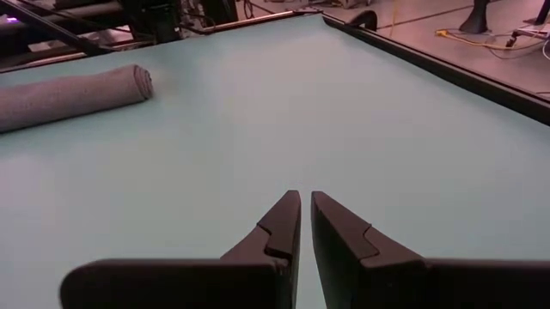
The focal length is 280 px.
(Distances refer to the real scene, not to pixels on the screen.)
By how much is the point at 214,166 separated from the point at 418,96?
29.0 cm

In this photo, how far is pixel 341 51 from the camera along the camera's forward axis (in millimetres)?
543

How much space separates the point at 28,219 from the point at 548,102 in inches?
22.35

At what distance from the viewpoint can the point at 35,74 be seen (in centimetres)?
60.0

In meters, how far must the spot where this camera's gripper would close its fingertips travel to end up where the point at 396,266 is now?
0.06

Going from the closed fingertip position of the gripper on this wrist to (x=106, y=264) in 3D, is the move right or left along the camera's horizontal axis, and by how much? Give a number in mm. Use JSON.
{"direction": "left", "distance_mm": 31}

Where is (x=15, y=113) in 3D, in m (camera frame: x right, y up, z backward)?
(-0.379, 0.061, -0.399)

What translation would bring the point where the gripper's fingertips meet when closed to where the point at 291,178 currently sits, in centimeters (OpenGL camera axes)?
(0.6, -0.5, -17.0)

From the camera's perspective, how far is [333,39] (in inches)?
24.09

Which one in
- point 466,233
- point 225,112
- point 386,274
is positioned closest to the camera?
point 386,274

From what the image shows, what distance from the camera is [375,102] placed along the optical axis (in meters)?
0.38

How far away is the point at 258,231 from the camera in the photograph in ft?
0.23

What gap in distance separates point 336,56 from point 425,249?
418mm

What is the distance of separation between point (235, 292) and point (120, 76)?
0.48 meters

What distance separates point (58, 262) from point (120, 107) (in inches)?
11.28

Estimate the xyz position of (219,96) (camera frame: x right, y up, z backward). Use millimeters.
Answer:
(-90, 95, -444)

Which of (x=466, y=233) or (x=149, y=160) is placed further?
(x=149, y=160)

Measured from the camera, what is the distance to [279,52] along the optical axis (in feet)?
1.90

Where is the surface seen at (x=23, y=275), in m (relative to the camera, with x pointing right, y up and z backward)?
(-0.205, -0.097, -0.223)

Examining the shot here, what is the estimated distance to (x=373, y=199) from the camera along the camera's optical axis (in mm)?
247

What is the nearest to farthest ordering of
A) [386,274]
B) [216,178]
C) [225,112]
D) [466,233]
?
[386,274] < [466,233] < [216,178] < [225,112]

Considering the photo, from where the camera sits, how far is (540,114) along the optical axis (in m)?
0.31

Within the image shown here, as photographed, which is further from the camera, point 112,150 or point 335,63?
point 335,63

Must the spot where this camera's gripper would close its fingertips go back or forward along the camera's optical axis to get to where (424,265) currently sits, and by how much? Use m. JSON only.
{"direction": "back", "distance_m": 0.070}

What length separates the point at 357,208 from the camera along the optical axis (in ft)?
0.79

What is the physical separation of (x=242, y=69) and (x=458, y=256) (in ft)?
1.49
